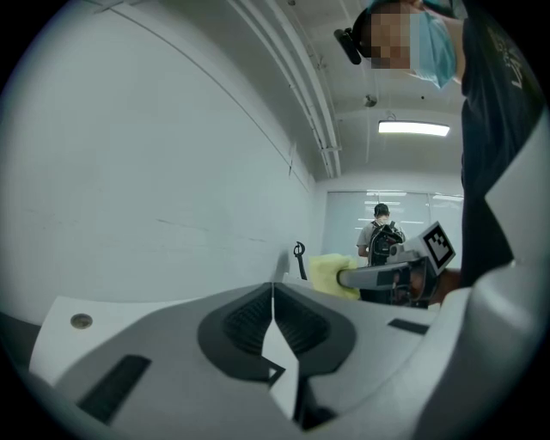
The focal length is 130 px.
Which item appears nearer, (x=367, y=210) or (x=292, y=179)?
(x=292, y=179)

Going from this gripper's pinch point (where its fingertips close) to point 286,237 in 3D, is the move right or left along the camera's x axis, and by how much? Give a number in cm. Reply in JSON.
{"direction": "right", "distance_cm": 15.8}

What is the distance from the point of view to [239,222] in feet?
3.366

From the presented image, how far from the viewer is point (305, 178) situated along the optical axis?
2292 mm

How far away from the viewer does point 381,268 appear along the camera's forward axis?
14.3 cm

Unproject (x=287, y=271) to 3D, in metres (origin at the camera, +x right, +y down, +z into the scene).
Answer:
(0.193, 0.766, 1.829)

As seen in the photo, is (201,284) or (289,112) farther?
(289,112)

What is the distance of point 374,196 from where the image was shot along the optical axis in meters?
2.201

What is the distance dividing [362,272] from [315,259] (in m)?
0.072

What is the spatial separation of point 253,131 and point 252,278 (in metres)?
1.420

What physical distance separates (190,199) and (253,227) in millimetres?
601

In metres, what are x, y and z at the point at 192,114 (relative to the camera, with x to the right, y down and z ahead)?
(-0.512, -0.658, 0.596)

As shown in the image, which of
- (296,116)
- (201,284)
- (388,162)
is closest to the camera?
(201,284)

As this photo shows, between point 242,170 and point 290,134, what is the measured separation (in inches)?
49.85

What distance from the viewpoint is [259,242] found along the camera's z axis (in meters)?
1.253

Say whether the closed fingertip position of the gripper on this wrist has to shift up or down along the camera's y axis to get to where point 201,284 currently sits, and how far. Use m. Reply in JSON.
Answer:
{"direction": "down", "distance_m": 0.378}

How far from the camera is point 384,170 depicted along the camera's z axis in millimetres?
2146

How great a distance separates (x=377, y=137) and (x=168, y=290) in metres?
3.814

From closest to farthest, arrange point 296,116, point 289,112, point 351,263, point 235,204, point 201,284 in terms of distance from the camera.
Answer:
point 351,263, point 201,284, point 235,204, point 289,112, point 296,116

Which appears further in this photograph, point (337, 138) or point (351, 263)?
point (337, 138)

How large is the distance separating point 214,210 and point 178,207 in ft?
0.792

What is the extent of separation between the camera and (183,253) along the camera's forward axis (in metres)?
0.656

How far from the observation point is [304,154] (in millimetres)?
2270

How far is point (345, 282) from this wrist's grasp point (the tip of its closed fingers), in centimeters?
11.8

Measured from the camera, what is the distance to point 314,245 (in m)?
2.559

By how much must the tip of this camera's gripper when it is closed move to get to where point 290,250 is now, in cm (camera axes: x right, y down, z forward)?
(22.0, 39.0, 173.9)

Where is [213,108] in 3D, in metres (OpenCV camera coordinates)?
(-0.433, -0.796, 0.708)
